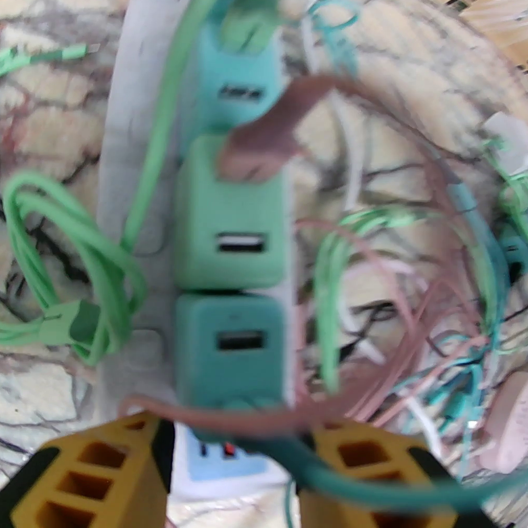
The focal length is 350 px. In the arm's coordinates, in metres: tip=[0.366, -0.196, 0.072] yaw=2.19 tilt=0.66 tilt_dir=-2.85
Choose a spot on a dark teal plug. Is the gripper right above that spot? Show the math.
Dark teal plug: pixel (231, 348)
Going straight down, the gripper lands at: (185, 371)
Gap right in the picture: about 0.002 m
Gap up in the picture: about 0.020 m
Picture right, in the arm's axes = (cos(yaw), sin(yaw)) = (cos(2.19), sin(2.19)) = (-0.580, 0.814)
Picture up, in the arm's axes = (-sin(yaw), cos(yaw)) = (-0.814, -0.580)
Move = gap right * picture right + gap up * picture up = 0.002 * (-0.580, 0.814) + 0.020 * (-0.814, -0.580) = (-0.017, -0.010) m
Goal = tip + move = (0.366, -0.196) + (-0.017, -0.010) = (0.349, -0.206) m
Distance to move = sqrt((-0.017)^2 + (-0.010)^2) = 0.01972 m
Lined up (within 0.02 m)? 0.01972 < 0.02, so yes
